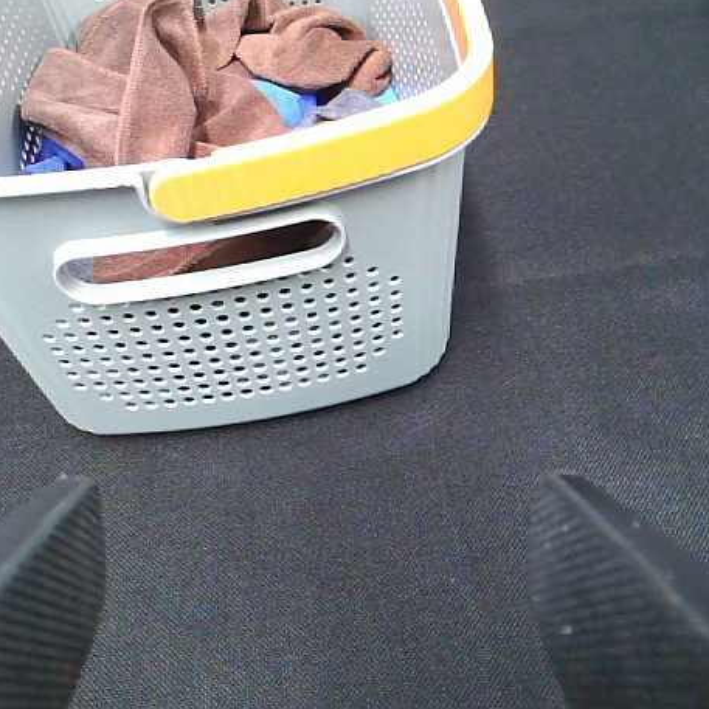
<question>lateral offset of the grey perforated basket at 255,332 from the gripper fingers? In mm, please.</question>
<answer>left: 24</answer>
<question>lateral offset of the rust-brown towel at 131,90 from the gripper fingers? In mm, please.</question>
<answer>left: 93</answer>
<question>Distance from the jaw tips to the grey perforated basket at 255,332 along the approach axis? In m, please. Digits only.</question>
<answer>0.239</answer>
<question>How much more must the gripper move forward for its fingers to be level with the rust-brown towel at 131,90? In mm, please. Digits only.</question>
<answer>332</answer>
